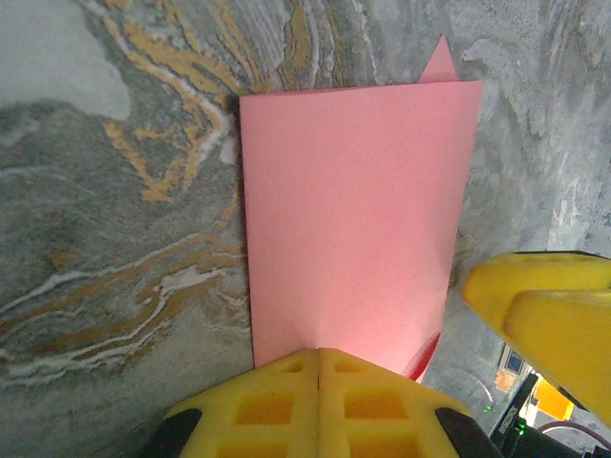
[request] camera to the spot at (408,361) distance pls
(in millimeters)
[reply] 139
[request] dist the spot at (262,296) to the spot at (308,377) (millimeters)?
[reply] 19
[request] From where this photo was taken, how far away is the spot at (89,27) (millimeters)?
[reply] 42
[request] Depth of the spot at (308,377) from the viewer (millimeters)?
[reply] 74
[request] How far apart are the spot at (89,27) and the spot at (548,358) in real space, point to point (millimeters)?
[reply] 131
